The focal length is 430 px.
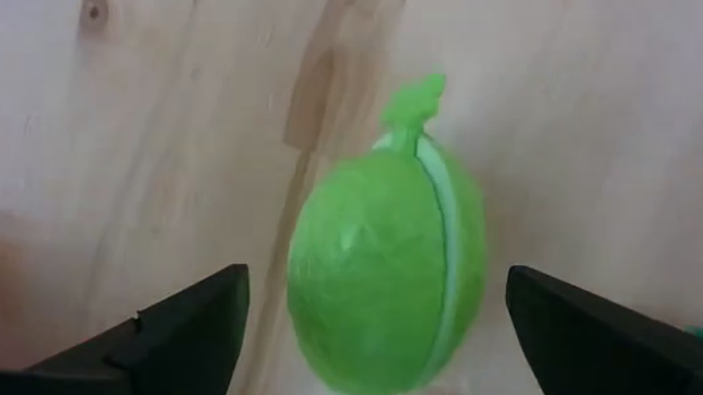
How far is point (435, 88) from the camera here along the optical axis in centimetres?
15.7

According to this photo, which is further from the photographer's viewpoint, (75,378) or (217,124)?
(217,124)

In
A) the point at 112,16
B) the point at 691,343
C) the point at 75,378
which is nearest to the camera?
the point at 75,378

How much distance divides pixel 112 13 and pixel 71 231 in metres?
0.09

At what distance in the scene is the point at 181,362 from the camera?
6.9 cm

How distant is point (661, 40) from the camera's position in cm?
15.7

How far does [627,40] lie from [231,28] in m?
0.14

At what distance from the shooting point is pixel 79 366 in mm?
56

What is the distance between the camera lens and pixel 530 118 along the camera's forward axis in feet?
0.53

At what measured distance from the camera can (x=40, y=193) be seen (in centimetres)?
16.4

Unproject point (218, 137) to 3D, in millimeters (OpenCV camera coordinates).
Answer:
(-50, -23, 160)

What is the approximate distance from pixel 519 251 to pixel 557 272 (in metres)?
0.02

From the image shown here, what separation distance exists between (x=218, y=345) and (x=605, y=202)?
0.15m

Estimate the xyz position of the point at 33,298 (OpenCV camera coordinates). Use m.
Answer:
(-0.131, 0.042, 0.170)

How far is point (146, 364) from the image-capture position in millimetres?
59

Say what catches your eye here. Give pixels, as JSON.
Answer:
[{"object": "green produce", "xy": [386, 280]}]

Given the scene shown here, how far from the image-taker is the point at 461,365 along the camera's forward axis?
18.1cm

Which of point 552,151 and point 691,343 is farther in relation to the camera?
point 552,151
